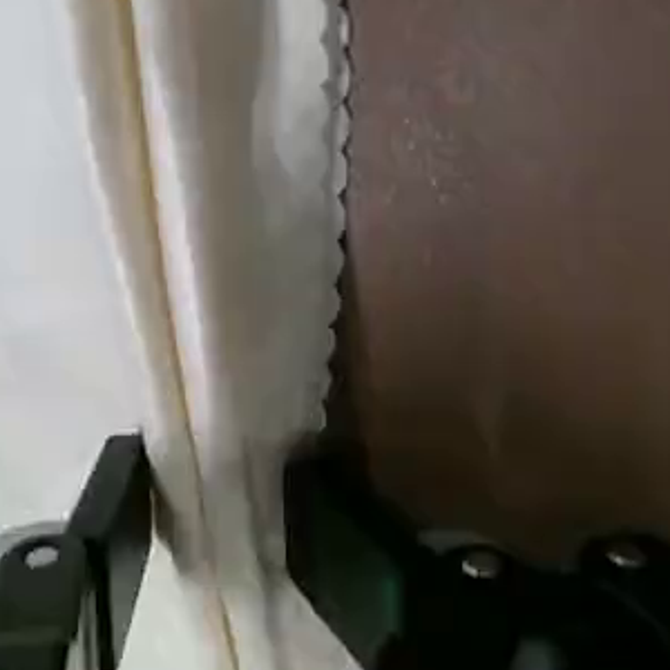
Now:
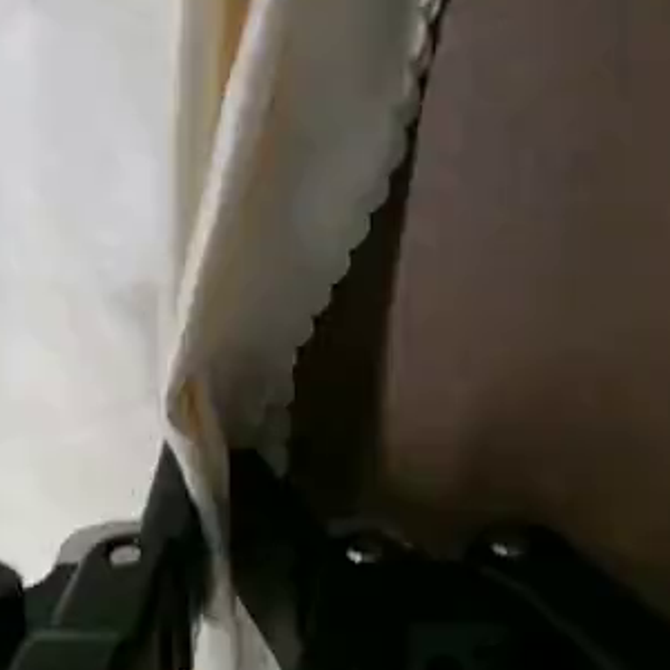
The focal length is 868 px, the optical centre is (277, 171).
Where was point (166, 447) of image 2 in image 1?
moved
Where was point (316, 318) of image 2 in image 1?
moved
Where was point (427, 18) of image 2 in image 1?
moved
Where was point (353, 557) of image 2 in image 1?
on the gripper
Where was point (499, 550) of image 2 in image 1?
on the gripper
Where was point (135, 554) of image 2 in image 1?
on the gripper
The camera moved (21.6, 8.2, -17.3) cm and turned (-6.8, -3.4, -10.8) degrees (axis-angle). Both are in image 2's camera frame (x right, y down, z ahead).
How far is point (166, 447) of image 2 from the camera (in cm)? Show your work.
In image 1: it moved, so can't triangulate
Depth by eye: about 14.1 cm
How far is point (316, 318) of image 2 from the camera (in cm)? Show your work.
In image 1: it moved, so can't triangulate
Depth by eye: about 12.9 cm
